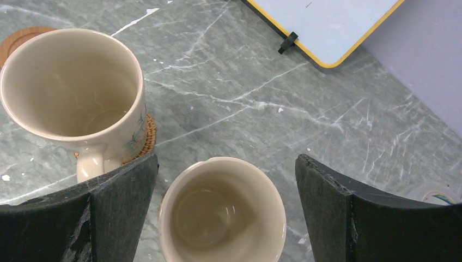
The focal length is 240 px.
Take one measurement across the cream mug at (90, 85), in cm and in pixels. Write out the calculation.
Actual span ≈ 8.9 cm
Endpoints: (42, 137), (127, 48)
Span in pixels = √((127 − 42)² + (137 − 48)²) = 123 px
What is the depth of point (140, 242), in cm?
27.4
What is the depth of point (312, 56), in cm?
40.5
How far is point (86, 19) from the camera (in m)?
0.34
